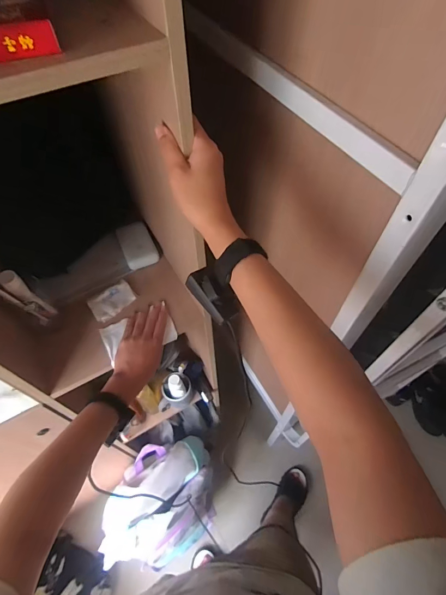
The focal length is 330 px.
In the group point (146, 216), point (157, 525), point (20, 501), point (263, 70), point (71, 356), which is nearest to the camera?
point (20, 501)

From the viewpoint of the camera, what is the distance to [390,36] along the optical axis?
0.29m

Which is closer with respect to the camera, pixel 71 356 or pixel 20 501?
pixel 20 501

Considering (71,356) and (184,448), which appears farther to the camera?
(184,448)

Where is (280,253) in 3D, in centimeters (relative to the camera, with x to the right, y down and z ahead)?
(11.3, -8.6, 65.1)

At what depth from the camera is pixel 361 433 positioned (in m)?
0.25

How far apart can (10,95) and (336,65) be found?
0.32 meters

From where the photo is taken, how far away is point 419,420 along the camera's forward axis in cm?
157.1

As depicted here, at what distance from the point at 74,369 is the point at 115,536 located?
698 mm

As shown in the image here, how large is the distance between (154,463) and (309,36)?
1.10 meters

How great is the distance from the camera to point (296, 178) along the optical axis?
1.659ft

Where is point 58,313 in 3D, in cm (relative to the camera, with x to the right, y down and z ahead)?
(-33.1, 3.1, 66.5)

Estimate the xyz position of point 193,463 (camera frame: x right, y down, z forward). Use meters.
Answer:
(-0.095, 0.542, 1.078)

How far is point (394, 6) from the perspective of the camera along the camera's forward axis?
0.925ft

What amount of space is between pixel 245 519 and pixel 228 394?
1.637 feet

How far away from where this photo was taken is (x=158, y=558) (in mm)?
1037

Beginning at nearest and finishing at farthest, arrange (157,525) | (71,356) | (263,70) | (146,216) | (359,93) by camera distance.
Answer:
(359,93), (263,70), (71,356), (146,216), (157,525)

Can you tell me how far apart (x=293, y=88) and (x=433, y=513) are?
44.5cm

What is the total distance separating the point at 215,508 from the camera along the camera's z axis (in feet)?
4.57

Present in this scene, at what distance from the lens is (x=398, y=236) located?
0.35 metres

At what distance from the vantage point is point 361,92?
337mm

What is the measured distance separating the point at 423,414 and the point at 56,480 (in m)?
1.67
